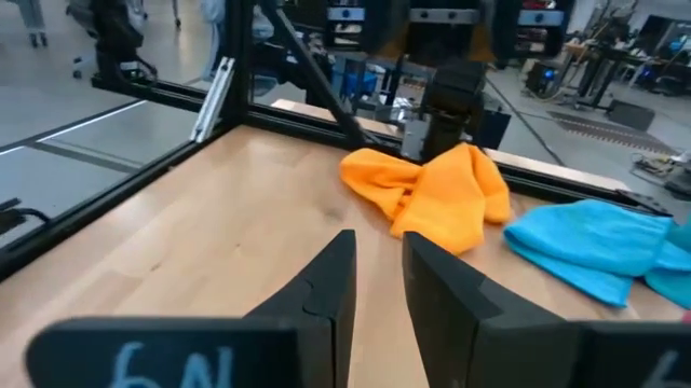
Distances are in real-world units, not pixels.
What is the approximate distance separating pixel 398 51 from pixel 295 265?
0.21 meters

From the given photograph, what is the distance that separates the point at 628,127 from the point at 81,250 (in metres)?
6.00

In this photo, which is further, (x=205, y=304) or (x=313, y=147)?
(x=313, y=147)

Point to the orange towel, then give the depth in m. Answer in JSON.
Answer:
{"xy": [432, 192], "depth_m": 0.458}

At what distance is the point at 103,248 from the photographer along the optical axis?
1.025ft

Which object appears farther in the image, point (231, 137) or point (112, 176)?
point (112, 176)

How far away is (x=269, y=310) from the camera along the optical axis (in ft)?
0.20

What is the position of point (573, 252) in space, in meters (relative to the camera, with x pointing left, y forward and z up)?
(-0.274, 0.412, -0.070)

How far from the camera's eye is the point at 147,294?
27.9 centimetres

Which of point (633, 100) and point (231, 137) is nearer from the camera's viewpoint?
point (231, 137)

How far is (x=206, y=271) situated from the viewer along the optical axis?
312 millimetres

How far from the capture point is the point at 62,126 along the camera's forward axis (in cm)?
208.2

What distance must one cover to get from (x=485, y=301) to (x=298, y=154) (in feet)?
1.64

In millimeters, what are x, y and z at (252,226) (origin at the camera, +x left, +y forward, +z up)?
(101, 376, -35)

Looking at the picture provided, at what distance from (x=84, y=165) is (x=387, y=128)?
71.13 inches

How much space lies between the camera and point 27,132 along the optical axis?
1962 millimetres

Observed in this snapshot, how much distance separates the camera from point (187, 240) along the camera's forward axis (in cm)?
34.1

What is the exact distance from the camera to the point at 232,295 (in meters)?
0.29
